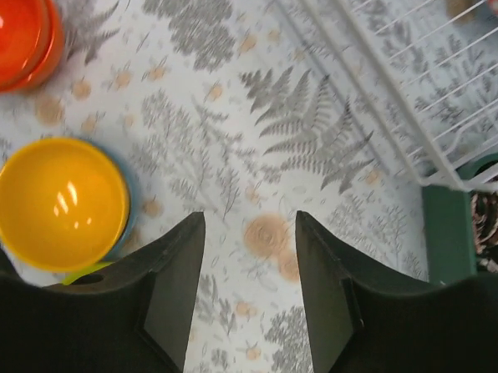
sideways move to the rack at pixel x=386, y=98: right by 13.5 cm
the orange-yellow bowl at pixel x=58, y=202 from gripper fingertips: 23.9 cm
fingertip plane to the rack: 19.0 cm
